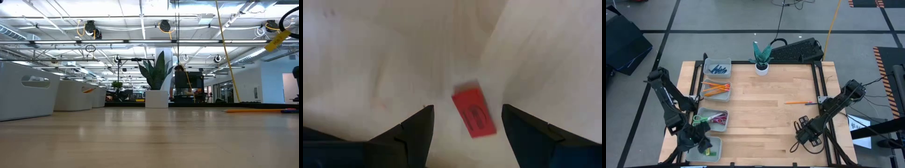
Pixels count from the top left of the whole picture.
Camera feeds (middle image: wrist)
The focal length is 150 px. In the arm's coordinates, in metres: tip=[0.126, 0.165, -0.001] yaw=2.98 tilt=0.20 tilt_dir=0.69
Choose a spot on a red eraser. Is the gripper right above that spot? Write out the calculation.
Red eraser: pixel (473, 114)
Where the gripper would land: (468, 103)
Offset right in the picture ≈ 0.005 m
Offset up in the picture ≈ -0.010 m
Picture right, in the arm's axes = (cos(yaw), sin(yaw)) = (cos(2.98), sin(2.98)) = (-0.987, 0.161)
Picture up, in the arm's axes = (-sin(yaw), cos(yaw)) = (-0.161, -0.987)
Move = offset right · picture right + offset up · picture up = 0.005 · (-0.987, 0.161) + (-0.010) · (-0.161, -0.987) = (-0.003, 0.011) m
New position = tip + move = (0.126, 0.165) + (-0.003, 0.011) = (0.123, 0.176) m
Length of the move = √((-0.003)² + 0.011²) = 0.011 m
Lined up (within 0.02 m)? 0.011 < 0.02, so yes
